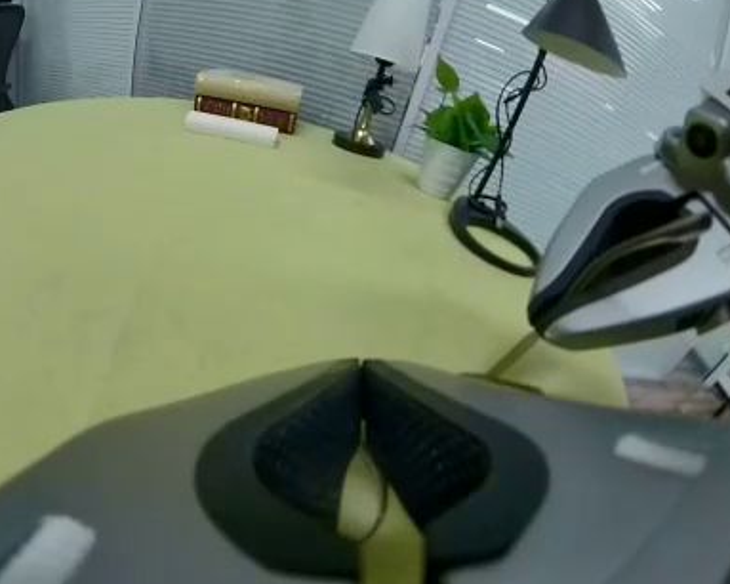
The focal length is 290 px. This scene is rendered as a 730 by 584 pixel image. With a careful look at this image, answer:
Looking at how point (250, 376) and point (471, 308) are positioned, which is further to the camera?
point (471, 308)

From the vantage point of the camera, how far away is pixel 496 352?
22.7 centimetres

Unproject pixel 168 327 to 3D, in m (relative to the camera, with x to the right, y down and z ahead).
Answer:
(-0.114, 0.026, 0.153)

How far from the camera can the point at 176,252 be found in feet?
0.639

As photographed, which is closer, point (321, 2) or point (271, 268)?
point (271, 268)

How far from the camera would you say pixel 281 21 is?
606 millimetres

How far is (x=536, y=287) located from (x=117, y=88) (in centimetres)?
149.8

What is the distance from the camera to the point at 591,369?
243 millimetres

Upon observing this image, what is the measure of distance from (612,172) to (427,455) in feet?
0.555

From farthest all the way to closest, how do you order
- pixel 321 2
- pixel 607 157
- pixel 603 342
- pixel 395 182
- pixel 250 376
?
pixel 607 157
pixel 321 2
pixel 395 182
pixel 250 376
pixel 603 342

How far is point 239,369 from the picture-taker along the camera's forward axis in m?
0.153

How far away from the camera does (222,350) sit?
157 mm

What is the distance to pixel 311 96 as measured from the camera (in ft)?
2.474

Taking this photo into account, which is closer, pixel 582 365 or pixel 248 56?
pixel 582 365

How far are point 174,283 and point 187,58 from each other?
1058 mm

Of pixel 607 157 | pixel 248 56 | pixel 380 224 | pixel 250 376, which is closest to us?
pixel 250 376

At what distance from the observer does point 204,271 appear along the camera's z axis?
0.193 m

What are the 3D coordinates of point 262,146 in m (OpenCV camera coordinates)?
(-0.180, -0.246, 0.432)

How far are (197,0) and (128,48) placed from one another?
380 mm

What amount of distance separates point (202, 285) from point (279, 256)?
0.069 m

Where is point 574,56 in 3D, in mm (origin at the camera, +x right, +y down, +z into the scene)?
(258, -259, 221)

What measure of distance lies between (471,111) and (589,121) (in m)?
0.700

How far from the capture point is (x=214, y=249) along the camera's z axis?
214mm
